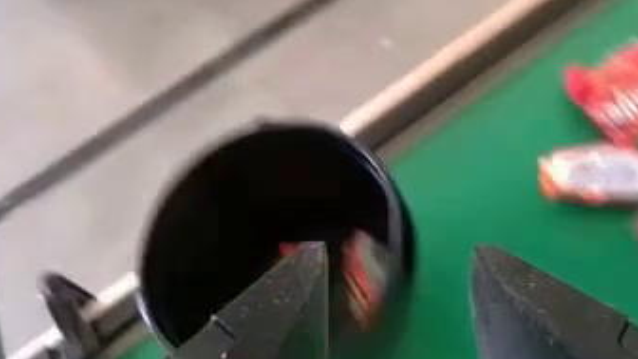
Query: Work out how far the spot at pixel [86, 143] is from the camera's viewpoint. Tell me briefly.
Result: It's roughly 1.79 metres from the lens.
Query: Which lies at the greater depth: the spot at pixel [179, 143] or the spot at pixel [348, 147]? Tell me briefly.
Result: I'd go with the spot at pixel [179, 143].
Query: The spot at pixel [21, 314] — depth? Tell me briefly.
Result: About 1.55 metres from the camera.
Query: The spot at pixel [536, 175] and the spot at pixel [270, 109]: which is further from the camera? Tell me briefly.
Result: Farther: the spot at pixel [270, 109]
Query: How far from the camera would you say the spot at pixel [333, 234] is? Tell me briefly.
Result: Approximately 0.43 metres.
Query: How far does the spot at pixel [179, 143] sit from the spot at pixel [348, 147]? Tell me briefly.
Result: I'd say 1.39 metres.
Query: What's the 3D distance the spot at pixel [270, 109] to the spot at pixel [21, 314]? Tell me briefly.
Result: My estimate is 0.80 metres.
